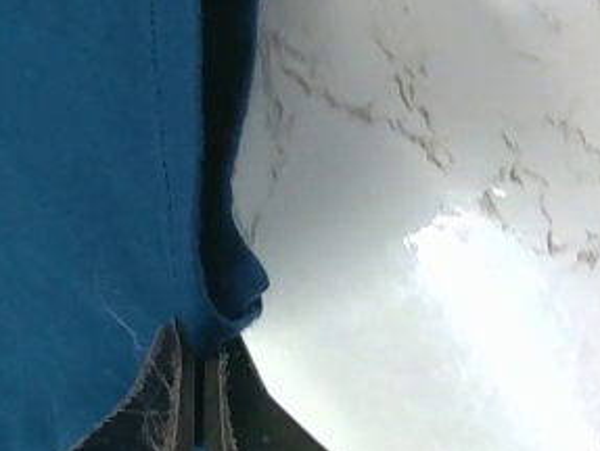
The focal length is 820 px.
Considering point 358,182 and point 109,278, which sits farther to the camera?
point 109,278

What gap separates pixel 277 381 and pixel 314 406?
0.040 feet

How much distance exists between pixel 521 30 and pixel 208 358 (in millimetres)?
97

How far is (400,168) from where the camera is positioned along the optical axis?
191mm

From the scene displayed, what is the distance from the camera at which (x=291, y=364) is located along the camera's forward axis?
221mm

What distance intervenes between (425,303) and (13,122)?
129 millimetres

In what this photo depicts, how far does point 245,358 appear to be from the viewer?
0.401 ft

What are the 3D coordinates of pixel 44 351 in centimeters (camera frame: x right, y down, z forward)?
(-8.4, 4.1, 26.0)

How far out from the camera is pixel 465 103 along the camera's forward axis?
0.592ft

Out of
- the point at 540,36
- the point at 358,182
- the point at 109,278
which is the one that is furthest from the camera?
the point at 109,278

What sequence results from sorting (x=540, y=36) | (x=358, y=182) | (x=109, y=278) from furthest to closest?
(x=109, y=278)
(x=358, y=182)
(x=540, y=36)

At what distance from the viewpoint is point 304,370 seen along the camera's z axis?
0.220 metres

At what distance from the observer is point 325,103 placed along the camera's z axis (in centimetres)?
19.4

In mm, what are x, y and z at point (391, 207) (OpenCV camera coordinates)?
(21, -4, 195)

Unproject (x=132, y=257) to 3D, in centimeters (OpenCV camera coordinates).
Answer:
(-4.8, 0.9, 23.1)

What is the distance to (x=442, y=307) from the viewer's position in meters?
0.198

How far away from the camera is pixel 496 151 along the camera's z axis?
0.594 ft

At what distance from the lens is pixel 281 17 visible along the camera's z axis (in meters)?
0.191

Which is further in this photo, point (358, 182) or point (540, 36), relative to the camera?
point (358, 182)

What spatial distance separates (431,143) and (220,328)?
76 mm

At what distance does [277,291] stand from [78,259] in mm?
66

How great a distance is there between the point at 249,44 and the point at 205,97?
0.018 m
